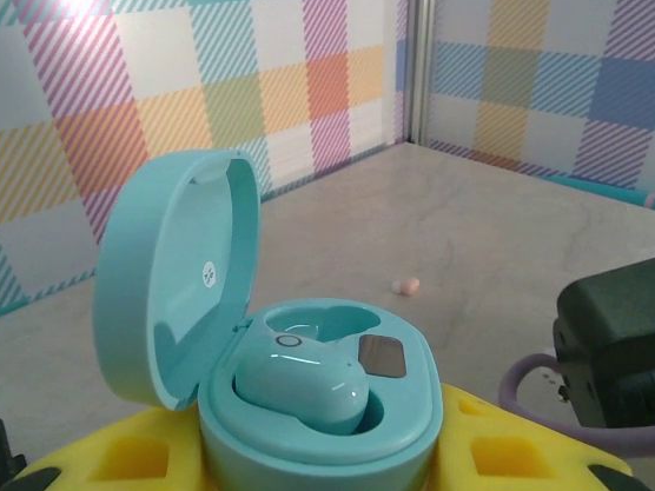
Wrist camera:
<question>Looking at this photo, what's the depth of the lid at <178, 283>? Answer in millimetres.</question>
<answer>86 millimeters</answer>
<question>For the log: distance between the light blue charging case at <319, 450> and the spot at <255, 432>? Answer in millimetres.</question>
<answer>9 millimeters</answer>
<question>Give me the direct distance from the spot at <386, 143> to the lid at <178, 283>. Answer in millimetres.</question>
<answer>824 millimeters</answer>
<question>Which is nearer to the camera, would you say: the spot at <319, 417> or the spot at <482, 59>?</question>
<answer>the spot at <319, 417></answer>
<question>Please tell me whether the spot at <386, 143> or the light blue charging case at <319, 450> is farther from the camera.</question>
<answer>the spot at <386, 143></answer>
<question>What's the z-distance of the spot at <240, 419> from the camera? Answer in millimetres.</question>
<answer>64 millimeters</answer>
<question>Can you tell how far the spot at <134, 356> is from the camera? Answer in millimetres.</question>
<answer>58 millimeters</answer>
